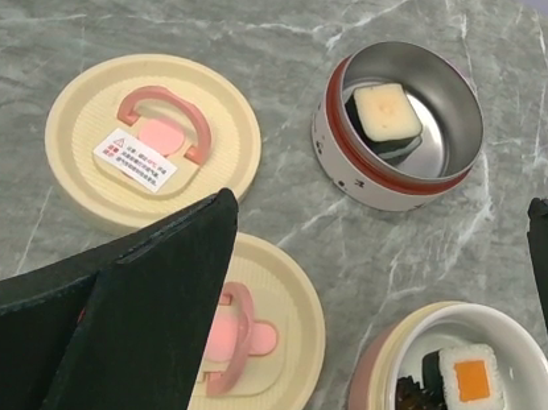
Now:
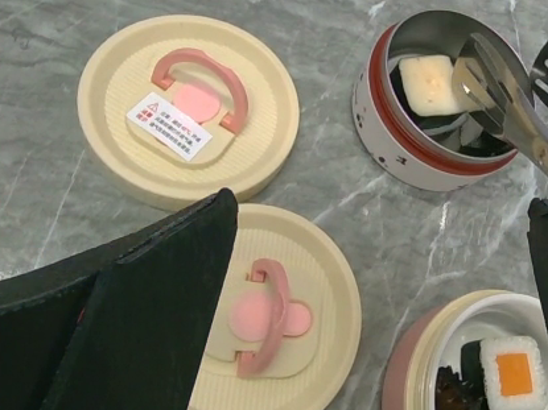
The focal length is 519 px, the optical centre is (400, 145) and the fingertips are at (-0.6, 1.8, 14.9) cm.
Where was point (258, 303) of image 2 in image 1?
[224, 324]
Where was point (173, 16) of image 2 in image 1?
[138, 55]
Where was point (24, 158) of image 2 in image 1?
out of view
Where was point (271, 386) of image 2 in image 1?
[239, 404]
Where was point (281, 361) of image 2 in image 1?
[248, 380]
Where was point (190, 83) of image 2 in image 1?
[155, 118]
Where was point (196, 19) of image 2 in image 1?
[159, 57]
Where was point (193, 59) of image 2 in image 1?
[157, 96]
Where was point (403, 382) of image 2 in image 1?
[366, 394]
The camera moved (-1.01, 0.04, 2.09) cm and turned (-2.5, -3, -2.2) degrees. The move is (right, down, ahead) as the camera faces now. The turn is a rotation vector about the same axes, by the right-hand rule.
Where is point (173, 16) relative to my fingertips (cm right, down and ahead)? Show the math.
Match in image 1: (138, 55)
Lens distortion: small
With the camera's turn undone = (138, 55) rotated by (2.5, 3, 2.2) degrees = (173, 25)
Disparity in y = 25 - 16 = 9 px, too small to triangulate
Depth by eye ≈ 30.2 cm
Right of the camera ≈ -13.4 cm
Down from the camera ≈ -7.6 cm
Offset = (right, down, depth) - fingertips = (-13.4, -7.6, 30.2) - (-0.6, 1.8, 14.9) = (-12.8, -9.4, 15.3) cm
Would the fingertips close on that exact spot? no
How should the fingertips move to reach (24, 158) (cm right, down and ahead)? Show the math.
Match in image 1: out of view, so can't triangulate
Depth by eye ≈ 25.6 cm
Right of the camera ≈ -18.9 cm
Down from the camera ≈ 0.7 cm
Offset = (right, down, depth) - fingertips = (-18.9, 0.7, 25.6) - (-0.6, 1.8, 14.9) = (-18.3, -1.1, 10.7) cm
Would the fingertips close on that exact spot? no
